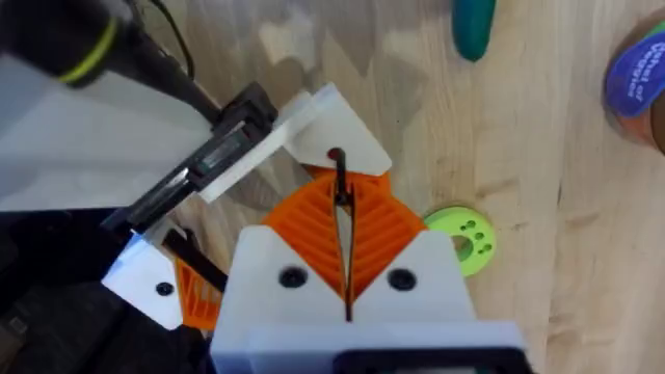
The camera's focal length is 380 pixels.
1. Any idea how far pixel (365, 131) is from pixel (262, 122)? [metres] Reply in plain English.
The segment joining pixel (365, 131) and pixel (262, 122) has a length of 0.054 m.
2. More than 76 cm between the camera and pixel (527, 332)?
Nope
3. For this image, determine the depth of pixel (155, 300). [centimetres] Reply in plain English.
From the viewpoint of this photo, pixel (155, 300) is 22.8 cm away.
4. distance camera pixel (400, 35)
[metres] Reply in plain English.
Seen from the camera, pixel (400, 35) lies at a depth of 0.340 m.
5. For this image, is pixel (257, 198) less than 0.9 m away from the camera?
Yep
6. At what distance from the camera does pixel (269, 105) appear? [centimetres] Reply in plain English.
Pixel (269, 105) appears at a camera distance of 20.5 cm.
